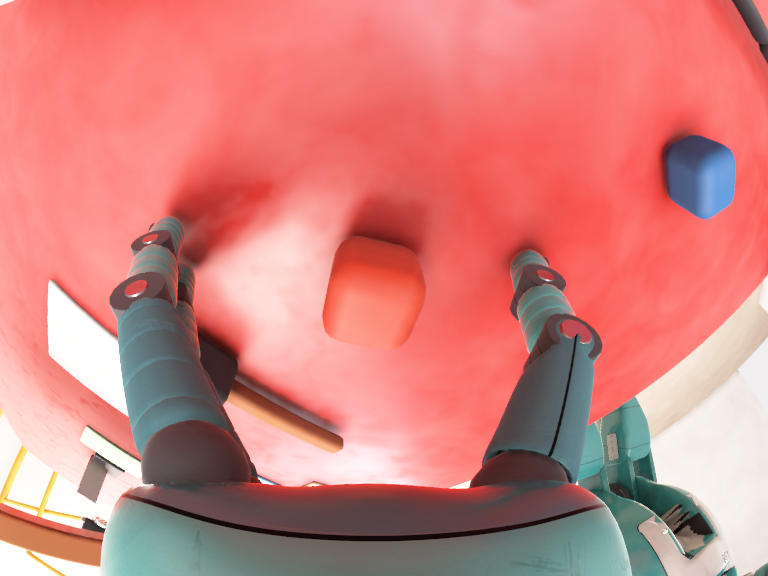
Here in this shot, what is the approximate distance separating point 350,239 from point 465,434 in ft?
0.624

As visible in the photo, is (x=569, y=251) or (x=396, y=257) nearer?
(x=396, y=257)

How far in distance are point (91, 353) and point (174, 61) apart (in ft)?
0.705

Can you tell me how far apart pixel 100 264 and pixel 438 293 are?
0.188 metres

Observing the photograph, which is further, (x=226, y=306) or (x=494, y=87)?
(x=226, y=306)

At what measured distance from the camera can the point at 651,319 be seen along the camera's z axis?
0.166 metres

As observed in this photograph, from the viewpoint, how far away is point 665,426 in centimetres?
218.7

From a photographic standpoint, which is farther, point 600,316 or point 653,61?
point 600,316

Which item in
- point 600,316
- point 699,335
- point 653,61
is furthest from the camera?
point 699,335

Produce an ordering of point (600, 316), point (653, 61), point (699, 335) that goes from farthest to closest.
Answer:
1. point (699, 335)
2. point (600, 316)
3. point (653, 61)

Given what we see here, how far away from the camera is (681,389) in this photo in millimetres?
1729

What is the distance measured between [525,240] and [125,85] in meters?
0.190

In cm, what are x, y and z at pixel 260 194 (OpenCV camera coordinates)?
(-4.9, -3.7, 11.4)

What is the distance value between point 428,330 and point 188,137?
0.143 metres

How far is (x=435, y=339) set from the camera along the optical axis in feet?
0.532

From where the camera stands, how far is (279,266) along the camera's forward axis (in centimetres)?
13.4

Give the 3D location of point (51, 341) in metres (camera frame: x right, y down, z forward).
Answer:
(-0.285, 0.046, 0.156)

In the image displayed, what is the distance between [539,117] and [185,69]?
0.138m

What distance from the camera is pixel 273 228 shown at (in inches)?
4.85

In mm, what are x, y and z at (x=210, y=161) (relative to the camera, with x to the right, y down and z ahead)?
(-69, -50, 105)

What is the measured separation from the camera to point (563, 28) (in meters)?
0.076

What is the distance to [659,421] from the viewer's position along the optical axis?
2043 mm

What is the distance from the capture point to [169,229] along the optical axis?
3.85 inches
